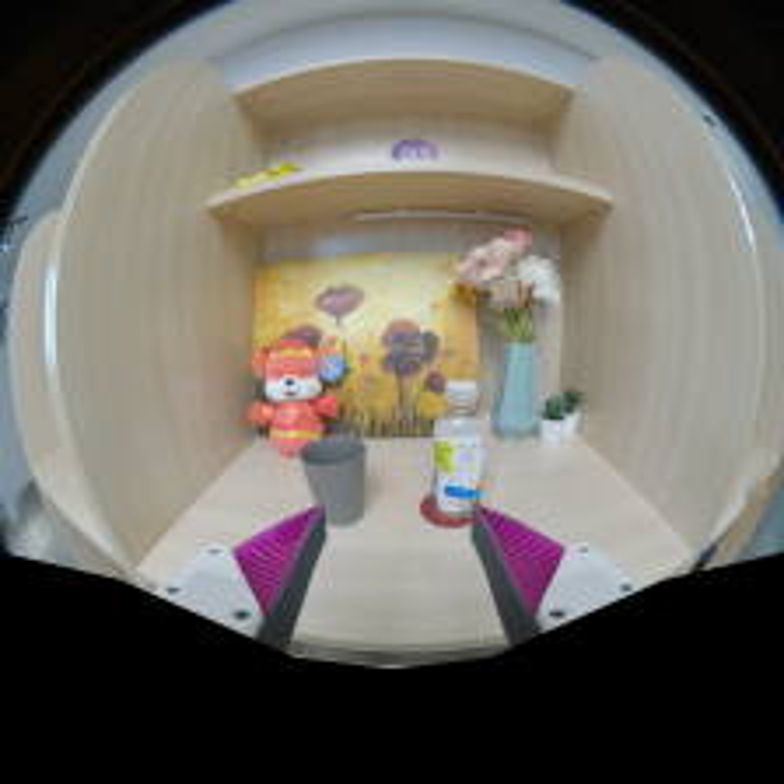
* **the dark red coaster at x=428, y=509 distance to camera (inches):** 16.0
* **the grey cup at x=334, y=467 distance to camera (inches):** 13.3
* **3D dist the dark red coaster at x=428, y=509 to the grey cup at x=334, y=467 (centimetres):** 15.7
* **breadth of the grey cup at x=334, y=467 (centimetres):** 6.4
